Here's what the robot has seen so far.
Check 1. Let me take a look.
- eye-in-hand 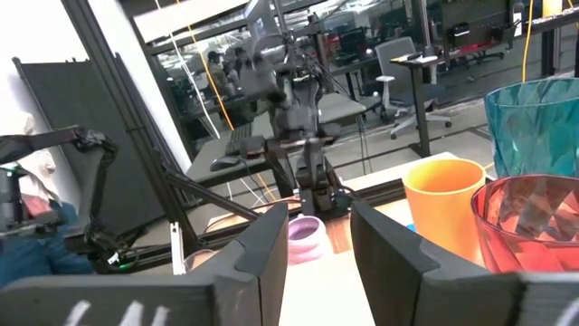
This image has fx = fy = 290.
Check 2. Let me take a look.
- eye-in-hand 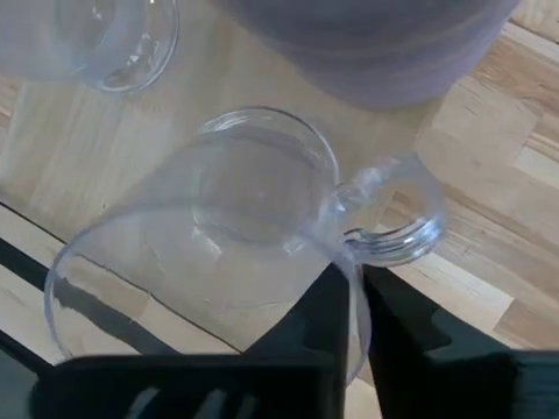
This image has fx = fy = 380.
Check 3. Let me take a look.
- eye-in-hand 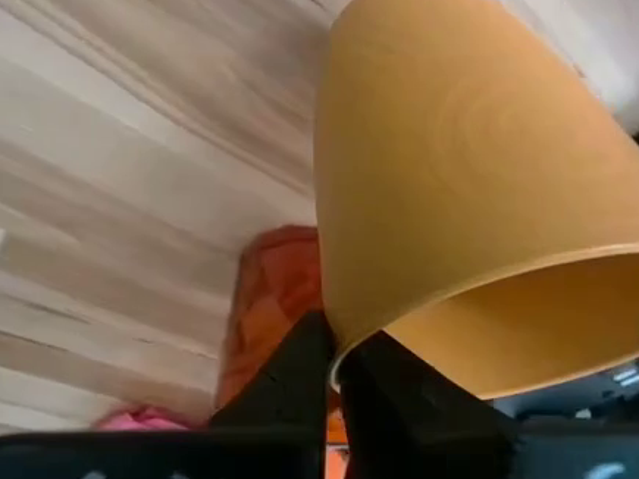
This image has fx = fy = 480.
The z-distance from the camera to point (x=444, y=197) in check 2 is 1 foot.
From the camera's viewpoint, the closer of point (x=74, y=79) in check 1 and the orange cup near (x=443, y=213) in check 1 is the orange cup near (x=443, y=213) in check 1.
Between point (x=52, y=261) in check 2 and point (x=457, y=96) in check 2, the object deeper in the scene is point (x=457, y=96) in check 2.
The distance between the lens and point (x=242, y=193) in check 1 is 10 feet.
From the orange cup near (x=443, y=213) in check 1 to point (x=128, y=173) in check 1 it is 11 feet.
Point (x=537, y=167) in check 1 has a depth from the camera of 1 foot.
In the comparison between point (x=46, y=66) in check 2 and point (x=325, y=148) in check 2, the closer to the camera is point (x=325, y=148) in check 2.
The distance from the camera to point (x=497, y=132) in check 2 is 1 foot.
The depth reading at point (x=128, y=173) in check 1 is 10 feet.
